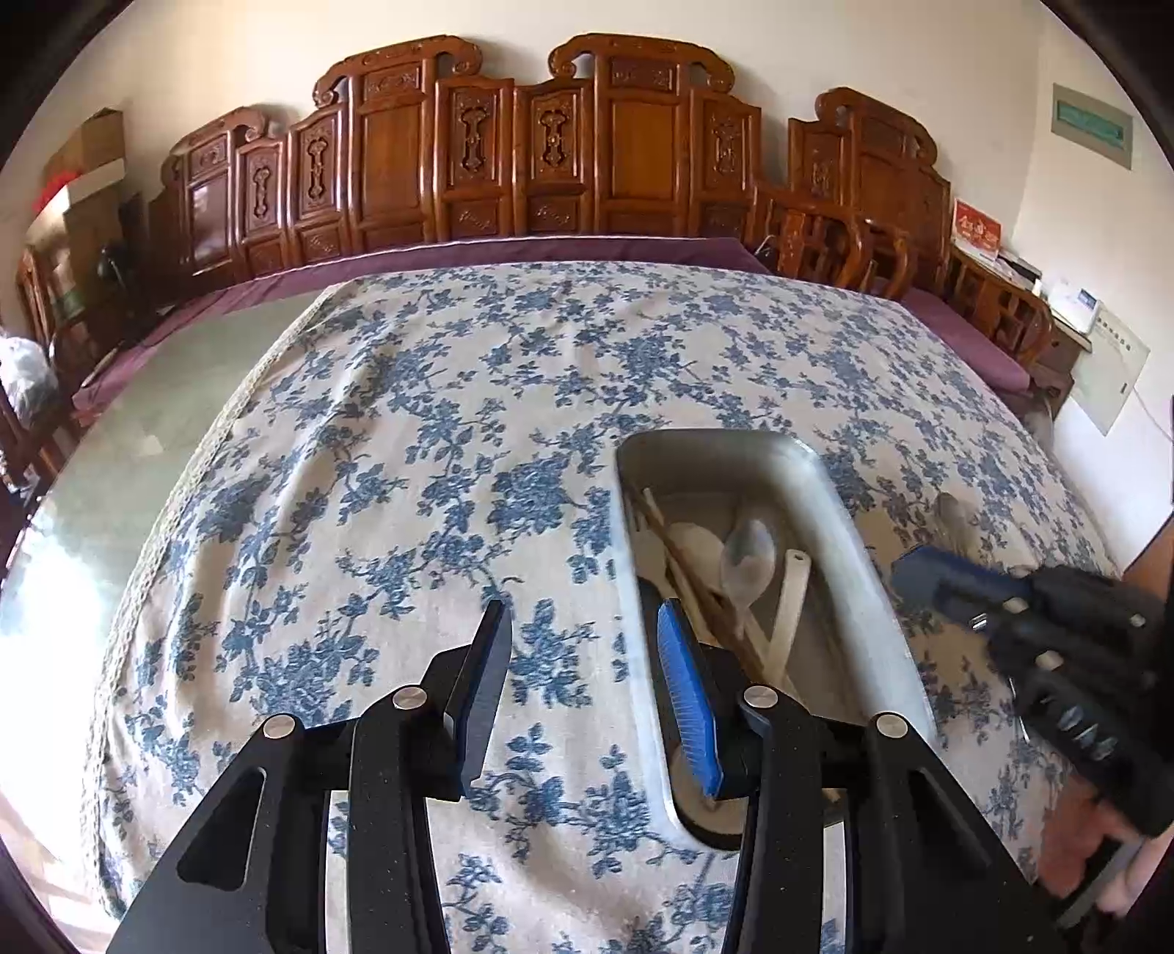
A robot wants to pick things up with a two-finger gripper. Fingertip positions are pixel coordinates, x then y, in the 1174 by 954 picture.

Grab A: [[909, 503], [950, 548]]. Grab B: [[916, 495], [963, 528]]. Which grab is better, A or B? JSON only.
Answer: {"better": "B", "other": "slips"}

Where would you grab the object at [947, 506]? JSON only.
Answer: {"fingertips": [[924, 495], [953, 528]]}

